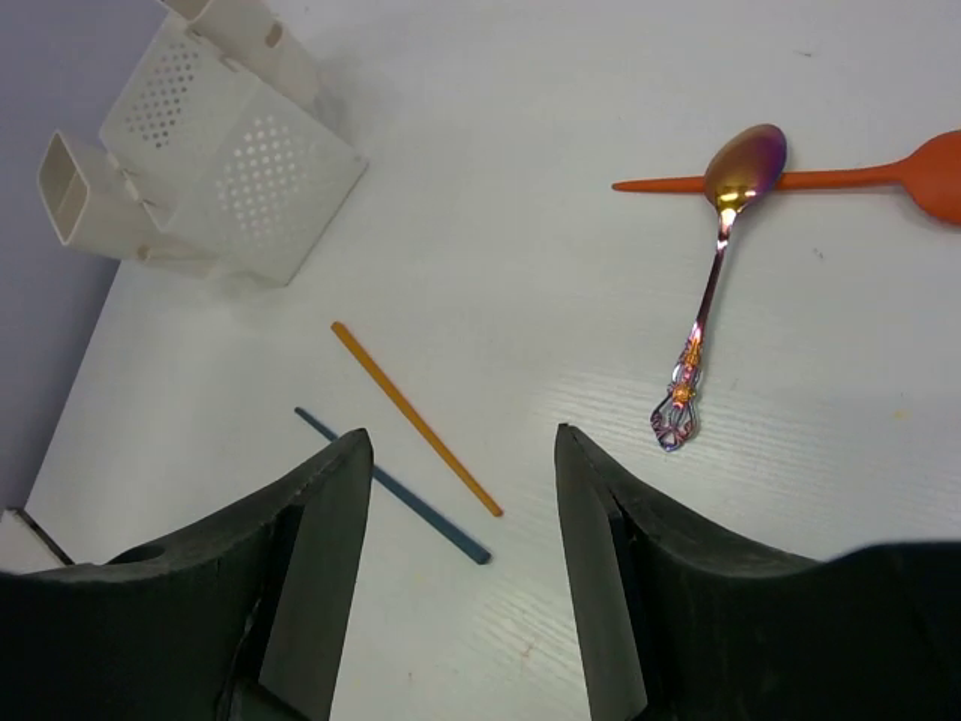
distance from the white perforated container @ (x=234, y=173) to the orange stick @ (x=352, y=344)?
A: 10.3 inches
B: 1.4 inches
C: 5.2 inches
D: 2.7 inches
C
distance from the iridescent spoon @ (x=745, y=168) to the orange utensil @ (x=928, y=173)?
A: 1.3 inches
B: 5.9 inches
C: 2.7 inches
C
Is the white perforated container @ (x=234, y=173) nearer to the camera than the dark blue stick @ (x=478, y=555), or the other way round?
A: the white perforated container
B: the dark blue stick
B
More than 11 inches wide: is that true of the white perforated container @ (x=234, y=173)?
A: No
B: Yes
A
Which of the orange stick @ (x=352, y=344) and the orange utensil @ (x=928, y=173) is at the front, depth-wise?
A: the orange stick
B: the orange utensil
B
